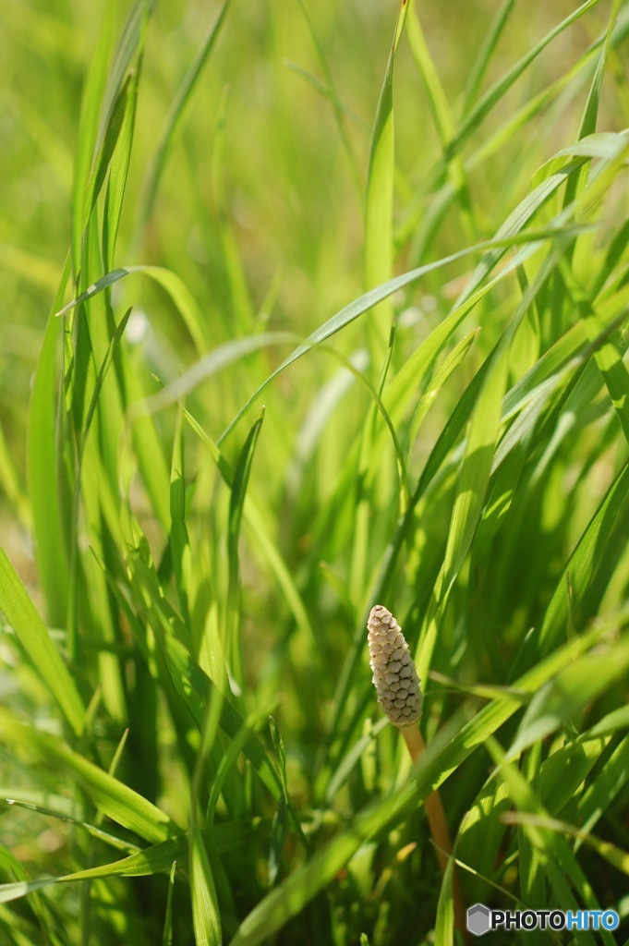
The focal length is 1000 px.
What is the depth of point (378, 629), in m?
0.19
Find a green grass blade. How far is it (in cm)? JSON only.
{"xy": [233, 550], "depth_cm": 22.2}
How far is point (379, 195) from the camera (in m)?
0.24
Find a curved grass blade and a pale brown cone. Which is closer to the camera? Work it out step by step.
Curved grass blade: at (50, 472), depth ≈ 25.1 cm
Pale brown cone: at (393, 669), depth ≈ 19.2 cm
Depths: 19.2 < 25.1
Closer to the camera: pale brown cone
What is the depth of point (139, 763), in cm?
25.8
